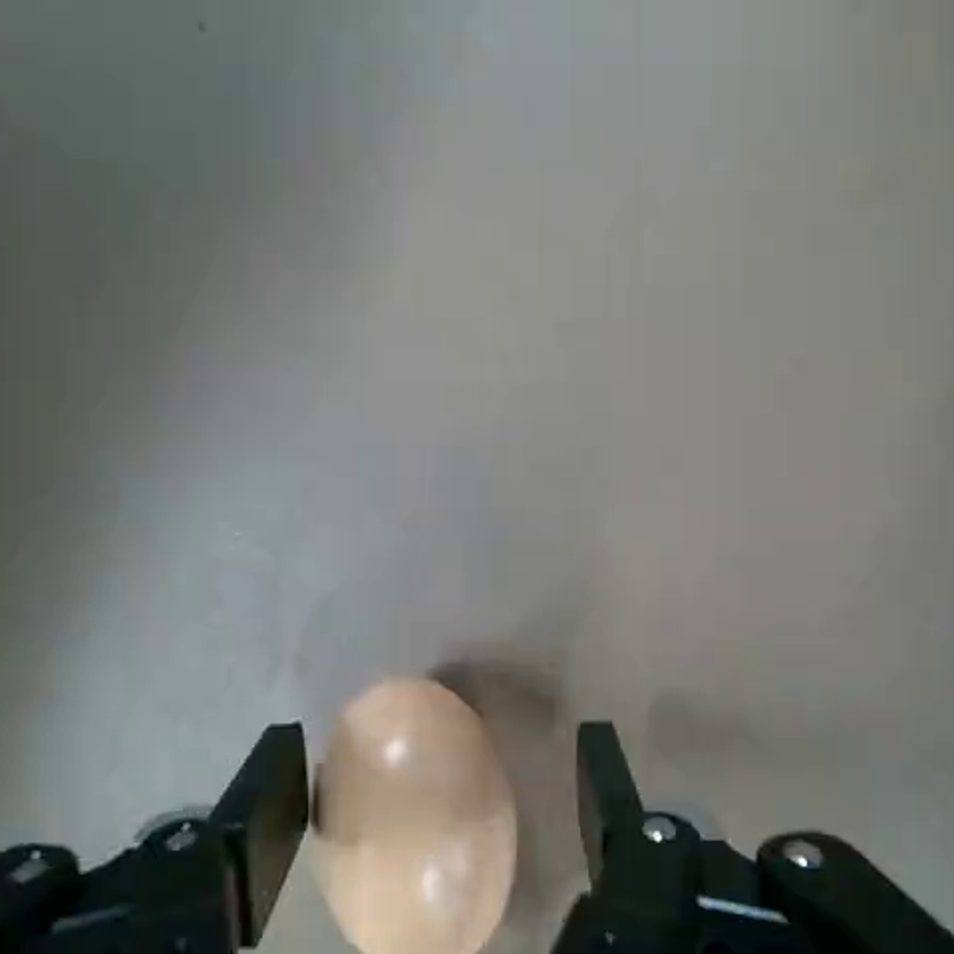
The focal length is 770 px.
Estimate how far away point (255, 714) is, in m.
0.194
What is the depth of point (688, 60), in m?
0.185
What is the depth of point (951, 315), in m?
0.167
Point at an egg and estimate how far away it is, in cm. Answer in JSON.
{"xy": [416, 803], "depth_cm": 14.1}
